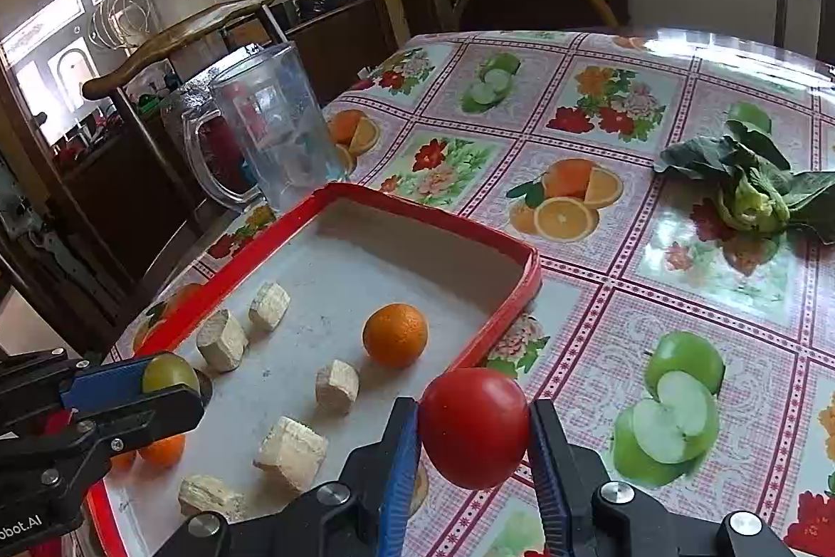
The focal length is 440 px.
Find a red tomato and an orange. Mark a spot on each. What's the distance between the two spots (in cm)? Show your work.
Red tomato: at (473, 410), depth ≈ 10.8 cm
Orange: at (394, 336), depth ≈ 22.2 cm
Difference across the image ≈ 4.1 cm
Depth difference = 22.2 − 10.8 = 11.4 cm
Straight-line distance = √(difference across the image² + depth difference²) = √(4.1² + 11.4²) = 12.1 cm
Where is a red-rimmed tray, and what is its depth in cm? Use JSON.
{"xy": [354, 249], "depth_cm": 31.7}
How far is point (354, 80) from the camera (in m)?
1.380
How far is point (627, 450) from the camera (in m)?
0.184
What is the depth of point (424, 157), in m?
0.387
